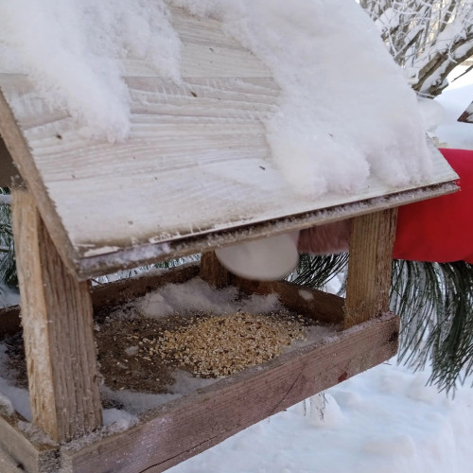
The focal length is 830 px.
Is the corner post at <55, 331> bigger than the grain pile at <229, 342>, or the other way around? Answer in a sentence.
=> Of the two objects, the corner post at <55, 331> and the grain pile at <229, 342>, the larger is the corner post.
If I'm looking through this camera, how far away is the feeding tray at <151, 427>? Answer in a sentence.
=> The image puts the feeding tray at <151, 427> at a depth of 66.9 cm.
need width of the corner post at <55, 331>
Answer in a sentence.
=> For the corner post at <55, 331>, the width is 5.3 cm.
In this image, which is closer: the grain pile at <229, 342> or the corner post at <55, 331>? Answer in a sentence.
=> In this photo, of the grain pile at <229, 342> and the corner post at <55, 331>, the one closer to the camera is the corner post.
